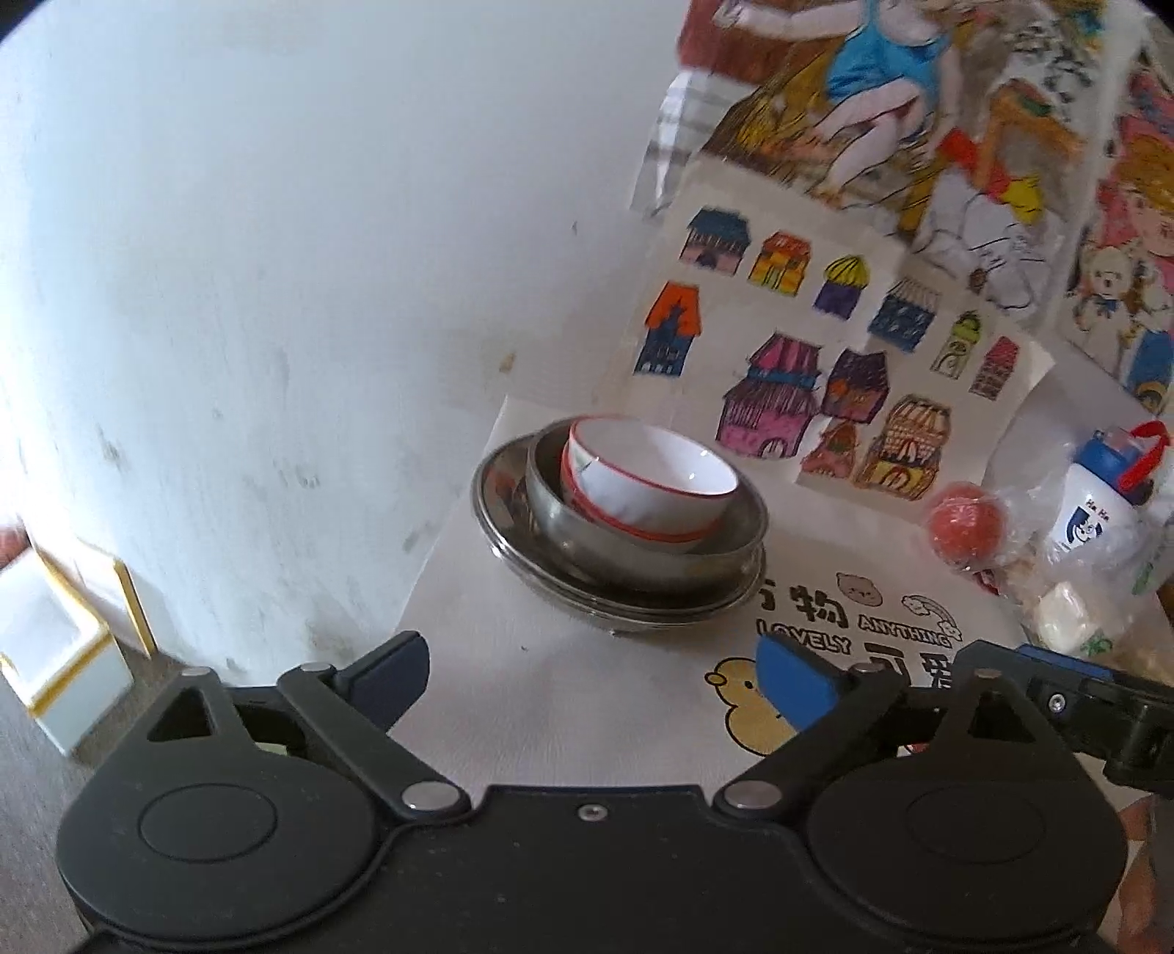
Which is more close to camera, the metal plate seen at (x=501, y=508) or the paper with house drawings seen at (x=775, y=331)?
The metal plate
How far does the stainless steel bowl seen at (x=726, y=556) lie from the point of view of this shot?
245 mm
